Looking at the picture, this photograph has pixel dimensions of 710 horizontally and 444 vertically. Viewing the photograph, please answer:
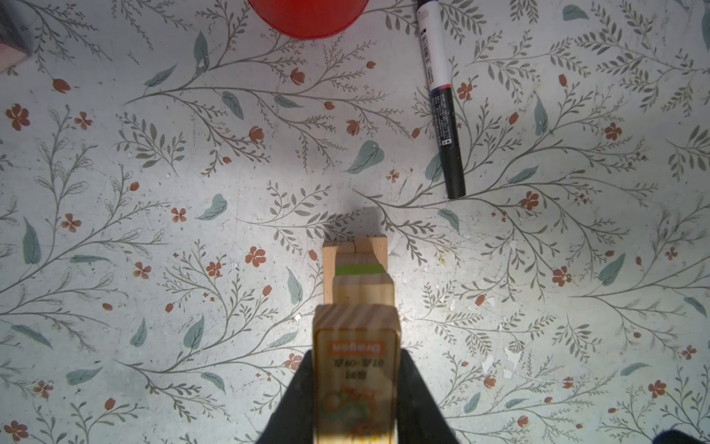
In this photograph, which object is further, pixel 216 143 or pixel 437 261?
pixel 437 261

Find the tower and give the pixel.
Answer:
[357,265]

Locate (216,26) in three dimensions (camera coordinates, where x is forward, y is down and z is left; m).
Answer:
(0.188, -0.138, 0.105)

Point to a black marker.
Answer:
(442, 104)

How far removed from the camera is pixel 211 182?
7.96 inches

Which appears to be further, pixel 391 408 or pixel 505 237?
pixel 505 237

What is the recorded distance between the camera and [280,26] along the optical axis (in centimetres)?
18.7

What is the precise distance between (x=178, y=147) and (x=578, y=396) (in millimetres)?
430

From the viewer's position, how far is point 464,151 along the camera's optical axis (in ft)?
0.698

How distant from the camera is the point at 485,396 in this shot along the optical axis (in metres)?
0.244

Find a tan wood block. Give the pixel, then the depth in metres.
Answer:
(355,369), 0.081 metres

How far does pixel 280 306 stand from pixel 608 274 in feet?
1.006

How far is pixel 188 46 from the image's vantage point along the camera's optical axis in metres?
0.189

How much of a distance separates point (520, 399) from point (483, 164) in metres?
0.219

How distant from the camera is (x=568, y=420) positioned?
25.4 centimetres

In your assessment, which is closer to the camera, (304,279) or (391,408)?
(391,408)

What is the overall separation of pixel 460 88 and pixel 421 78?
0.111 ft

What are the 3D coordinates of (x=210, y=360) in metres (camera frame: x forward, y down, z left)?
(0.221, 0.115, 0.129)

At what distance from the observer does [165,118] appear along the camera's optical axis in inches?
7.64

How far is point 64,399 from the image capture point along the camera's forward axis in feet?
0.711
